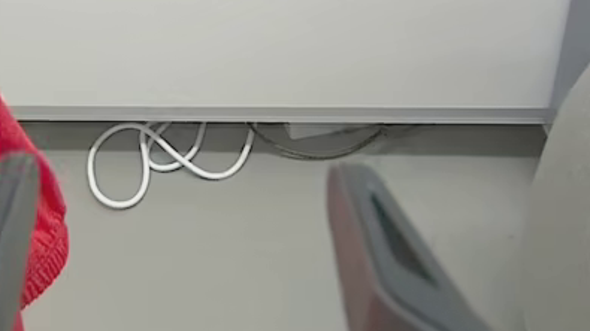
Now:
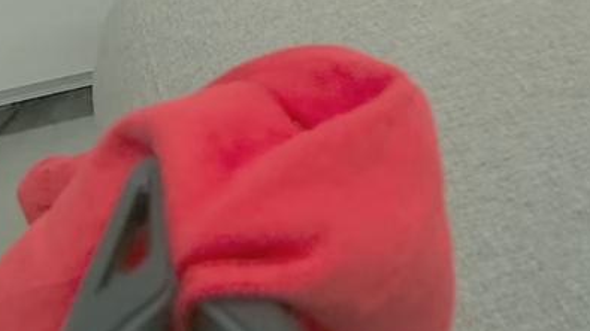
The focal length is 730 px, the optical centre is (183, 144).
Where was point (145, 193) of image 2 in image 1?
on the gripper
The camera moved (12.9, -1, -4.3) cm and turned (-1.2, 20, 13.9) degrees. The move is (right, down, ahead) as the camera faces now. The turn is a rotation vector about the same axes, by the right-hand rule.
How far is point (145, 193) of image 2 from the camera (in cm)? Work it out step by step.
Same point in image 1: it moves with the camera, so can't triangulate
Estimated depth ~ 8.6 cm
